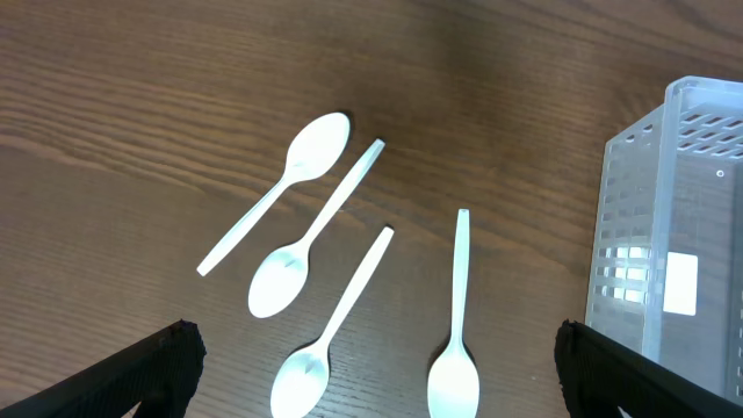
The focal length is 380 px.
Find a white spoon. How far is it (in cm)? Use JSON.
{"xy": [280, 278], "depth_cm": 29.4}
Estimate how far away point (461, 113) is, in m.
0.307
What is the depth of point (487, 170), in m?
0.301
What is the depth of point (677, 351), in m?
0.278
